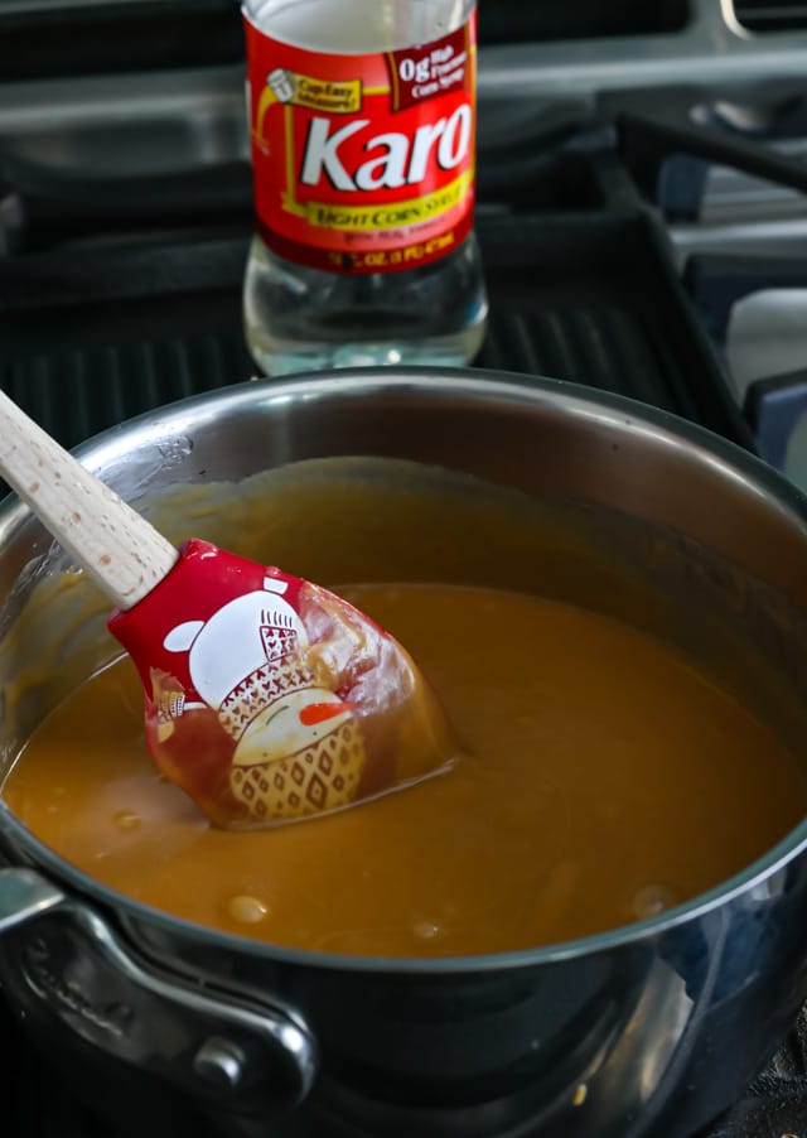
The real-world width of the red bottle label is close to 6.1 cm.
Comparing the red spatula head and the red bottle label, the smaller distance from the camera belongs to the red spatula head.
The estimated width of the red spatula head is 5.9 cm.
